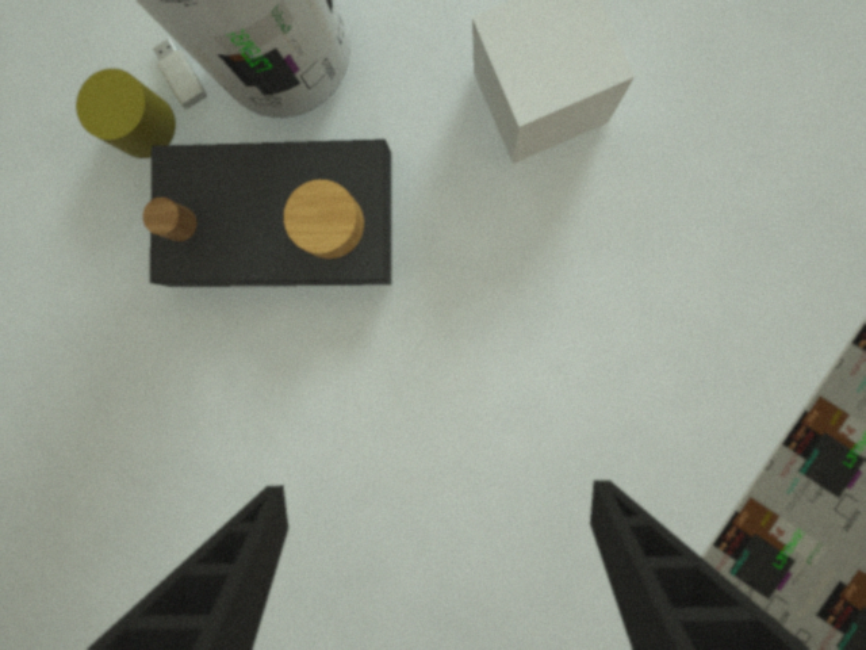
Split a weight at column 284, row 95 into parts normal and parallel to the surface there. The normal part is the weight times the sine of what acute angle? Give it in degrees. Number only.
0
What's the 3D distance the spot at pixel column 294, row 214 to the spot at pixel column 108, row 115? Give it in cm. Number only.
8.1
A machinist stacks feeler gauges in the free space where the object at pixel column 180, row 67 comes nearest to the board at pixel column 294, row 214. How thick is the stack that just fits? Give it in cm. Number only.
1.9
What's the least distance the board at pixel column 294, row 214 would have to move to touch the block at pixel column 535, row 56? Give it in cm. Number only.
4.0
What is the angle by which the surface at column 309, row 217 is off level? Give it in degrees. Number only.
0
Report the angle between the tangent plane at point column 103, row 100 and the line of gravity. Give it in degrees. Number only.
90
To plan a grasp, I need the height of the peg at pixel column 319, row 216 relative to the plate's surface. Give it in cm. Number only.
1.3
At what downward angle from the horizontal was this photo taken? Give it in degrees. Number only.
85
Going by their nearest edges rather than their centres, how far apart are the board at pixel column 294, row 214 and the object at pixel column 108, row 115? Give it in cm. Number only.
0.5
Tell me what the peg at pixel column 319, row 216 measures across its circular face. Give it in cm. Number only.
2.5
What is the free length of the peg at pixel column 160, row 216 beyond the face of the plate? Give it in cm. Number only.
1.3
